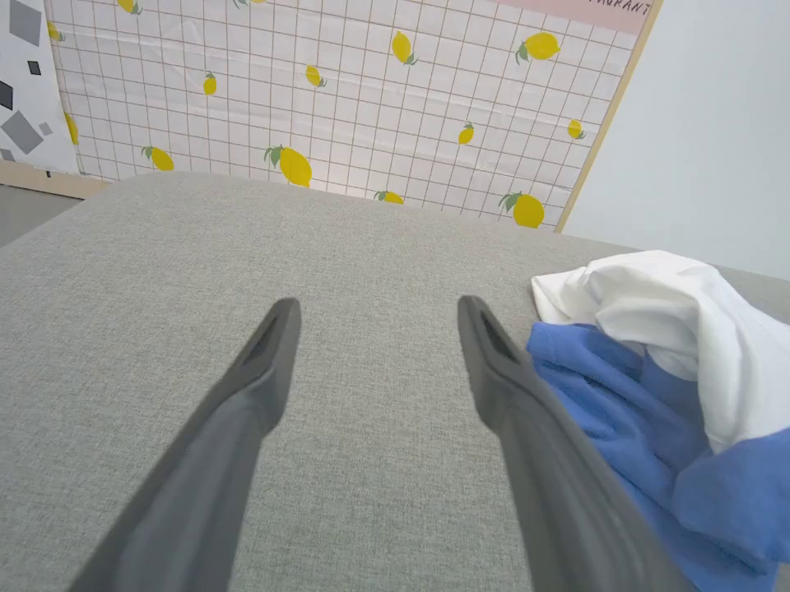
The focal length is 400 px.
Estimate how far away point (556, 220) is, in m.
1.005
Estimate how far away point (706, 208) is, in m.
1.139
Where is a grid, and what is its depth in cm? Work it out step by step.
Location: (373, 126)
Opposite edges: (56, 63), (600, 124)
Size in the image = sqrt((600 - 56)**2 + (124 - 63)**2) = 547 px
Physical size ~ 124.3 cm
Distance = focal length * physical size / size in the image = 400 * 124.3 / 547 = 90.9 cm
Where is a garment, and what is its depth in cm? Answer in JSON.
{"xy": [735, 422], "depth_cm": 17.3}
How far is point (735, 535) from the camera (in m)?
0.164
